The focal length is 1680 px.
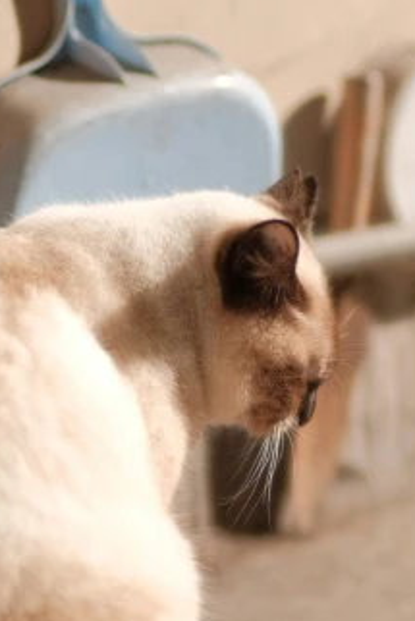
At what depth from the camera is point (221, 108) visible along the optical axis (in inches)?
108

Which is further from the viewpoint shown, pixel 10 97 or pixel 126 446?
pixel 10 97

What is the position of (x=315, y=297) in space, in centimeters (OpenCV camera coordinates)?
(14, -2, 211)

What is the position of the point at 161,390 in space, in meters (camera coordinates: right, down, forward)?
(-0.05, 0.09, 1.97)

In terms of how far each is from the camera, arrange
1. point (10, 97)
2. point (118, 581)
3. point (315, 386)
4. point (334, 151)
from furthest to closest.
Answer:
point (334, 151) > point (10, 97) > point (315, 386) > point (118, 581)

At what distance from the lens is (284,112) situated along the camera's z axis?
3.11 m

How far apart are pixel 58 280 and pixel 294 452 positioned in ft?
4.29

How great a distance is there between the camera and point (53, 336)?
1821 mm

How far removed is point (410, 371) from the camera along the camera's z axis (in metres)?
3.37

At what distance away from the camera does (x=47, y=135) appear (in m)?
2.53

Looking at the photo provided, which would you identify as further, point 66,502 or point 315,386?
point 315,386

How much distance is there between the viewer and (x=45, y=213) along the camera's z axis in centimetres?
206

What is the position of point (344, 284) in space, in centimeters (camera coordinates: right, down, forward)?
(26, -5, 323)

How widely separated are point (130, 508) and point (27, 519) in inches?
5.8

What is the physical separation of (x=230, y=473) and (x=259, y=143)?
2.19 ft

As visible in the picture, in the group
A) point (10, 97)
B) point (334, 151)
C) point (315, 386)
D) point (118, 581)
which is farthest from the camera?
point (334, 151)

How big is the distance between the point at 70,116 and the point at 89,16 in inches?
8.9

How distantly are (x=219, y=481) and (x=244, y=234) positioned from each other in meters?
1.25

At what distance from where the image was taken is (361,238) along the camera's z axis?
305 cm

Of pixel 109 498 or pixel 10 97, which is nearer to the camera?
pixel 109 498

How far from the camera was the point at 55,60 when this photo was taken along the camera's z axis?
8.87 feet

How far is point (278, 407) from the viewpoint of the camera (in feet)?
6.87

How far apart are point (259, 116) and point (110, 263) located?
2.87ft
